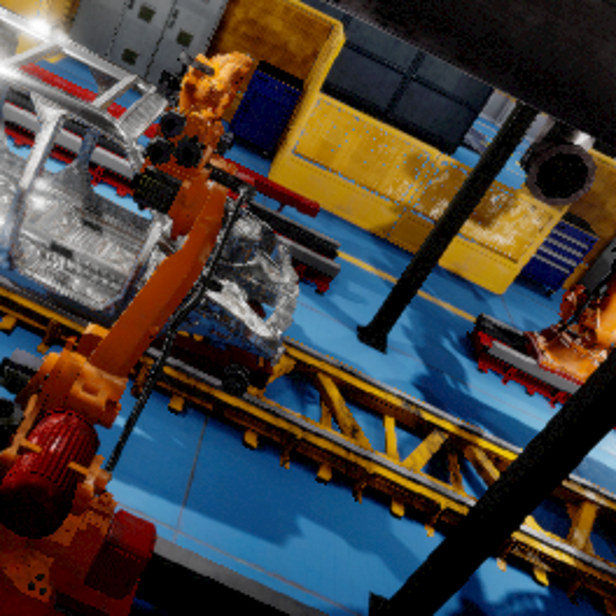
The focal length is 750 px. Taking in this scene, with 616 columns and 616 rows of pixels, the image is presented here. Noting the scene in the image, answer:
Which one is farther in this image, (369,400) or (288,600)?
(369,400)

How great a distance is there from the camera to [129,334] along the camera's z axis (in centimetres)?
362

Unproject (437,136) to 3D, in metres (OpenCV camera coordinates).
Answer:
(3.10, -4.34, 19.74)

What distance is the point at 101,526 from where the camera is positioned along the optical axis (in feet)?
11.3

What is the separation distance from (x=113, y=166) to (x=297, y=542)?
194 inches

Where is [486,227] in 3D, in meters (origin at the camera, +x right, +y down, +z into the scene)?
(2.55, -1.19, 11.72)

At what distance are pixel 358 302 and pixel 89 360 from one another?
5.95m

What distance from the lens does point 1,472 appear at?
299cm

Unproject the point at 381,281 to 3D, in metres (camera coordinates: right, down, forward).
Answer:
(0.90, -0.35, 10.25)

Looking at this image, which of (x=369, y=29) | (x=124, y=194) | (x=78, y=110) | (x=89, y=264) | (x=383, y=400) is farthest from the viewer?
(x=369, y=29)

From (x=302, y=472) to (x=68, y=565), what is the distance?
2656 millimetres

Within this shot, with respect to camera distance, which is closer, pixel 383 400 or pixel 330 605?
pixel 330 605

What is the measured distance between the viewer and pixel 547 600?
6232mm

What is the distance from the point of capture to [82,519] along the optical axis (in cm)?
366

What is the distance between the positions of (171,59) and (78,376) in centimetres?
944

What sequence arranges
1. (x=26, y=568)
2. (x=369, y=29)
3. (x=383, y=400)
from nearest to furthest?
(x=26, y=568) → (x=383, y=400) → (x=369, y=29)

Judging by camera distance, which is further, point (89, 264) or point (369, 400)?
point (369, 400)

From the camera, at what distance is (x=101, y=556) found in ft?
11.5

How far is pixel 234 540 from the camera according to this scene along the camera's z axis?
16.3 ft

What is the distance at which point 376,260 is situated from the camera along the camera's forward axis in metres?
10.8

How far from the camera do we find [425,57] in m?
18.9

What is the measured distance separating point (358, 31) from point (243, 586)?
658 inches

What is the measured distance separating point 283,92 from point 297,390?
6.39m
